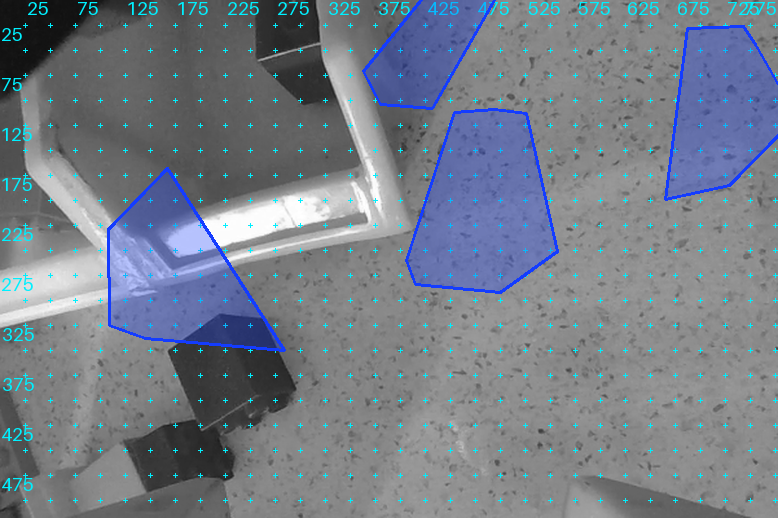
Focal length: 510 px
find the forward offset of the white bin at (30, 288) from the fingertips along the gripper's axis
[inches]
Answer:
5.9 inches.
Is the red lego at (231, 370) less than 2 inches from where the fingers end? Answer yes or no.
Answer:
No.
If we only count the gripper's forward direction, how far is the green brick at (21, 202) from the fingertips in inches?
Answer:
7.1 inches.
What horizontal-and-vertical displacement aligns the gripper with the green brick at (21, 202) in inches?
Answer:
Left 7.3 inches, then up 0.5 inches.
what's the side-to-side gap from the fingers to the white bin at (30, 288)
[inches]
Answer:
Left 6.7 inches.
